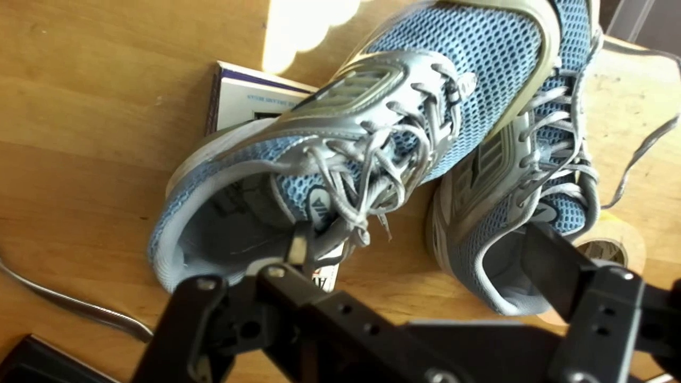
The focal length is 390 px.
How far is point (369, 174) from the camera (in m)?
0.18
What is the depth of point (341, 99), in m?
0.19
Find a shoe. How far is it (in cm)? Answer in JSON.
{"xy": [327, 165], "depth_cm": 16.9}
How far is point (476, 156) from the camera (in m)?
0.27
